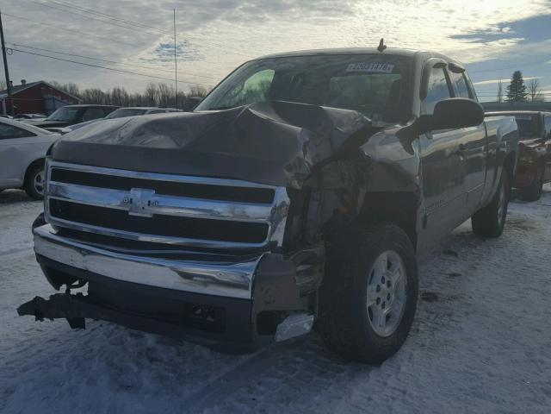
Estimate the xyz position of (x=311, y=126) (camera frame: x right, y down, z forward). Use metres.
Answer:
(0.18, -0.41, 2.62)

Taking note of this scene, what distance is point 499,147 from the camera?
555cm

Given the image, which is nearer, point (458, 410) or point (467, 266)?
point (458, 410)

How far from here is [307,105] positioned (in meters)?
2.80

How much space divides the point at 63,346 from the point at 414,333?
232cm

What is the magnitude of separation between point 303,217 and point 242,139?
0.48 m

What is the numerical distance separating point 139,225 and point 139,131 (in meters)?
0.52

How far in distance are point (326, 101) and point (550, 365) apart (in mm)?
2209

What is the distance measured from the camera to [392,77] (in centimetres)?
378

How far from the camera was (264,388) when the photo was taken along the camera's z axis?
2799 mm

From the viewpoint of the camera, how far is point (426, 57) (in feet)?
13.6

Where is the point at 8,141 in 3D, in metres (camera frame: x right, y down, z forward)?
(-4.55, -1.11, 8.77)

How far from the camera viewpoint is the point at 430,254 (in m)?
5.67

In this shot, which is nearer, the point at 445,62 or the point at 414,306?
the point at 414,306

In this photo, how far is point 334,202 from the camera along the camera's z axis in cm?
259

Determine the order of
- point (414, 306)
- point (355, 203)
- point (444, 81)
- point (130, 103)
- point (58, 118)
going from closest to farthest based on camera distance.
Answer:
point (355, 203) → point (414, 306) → point (444, 81) → point (58, 118) → point (130, 103)

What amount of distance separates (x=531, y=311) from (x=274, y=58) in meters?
2.93

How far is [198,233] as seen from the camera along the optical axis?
2.48 metres

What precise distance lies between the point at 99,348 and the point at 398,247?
1960 mm

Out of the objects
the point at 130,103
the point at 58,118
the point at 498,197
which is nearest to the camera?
the point at 498,197

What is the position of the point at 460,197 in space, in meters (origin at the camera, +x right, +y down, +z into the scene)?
(1.56, -0.08, 4.34)

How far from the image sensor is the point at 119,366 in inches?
118

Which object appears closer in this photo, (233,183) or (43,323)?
(233,183)
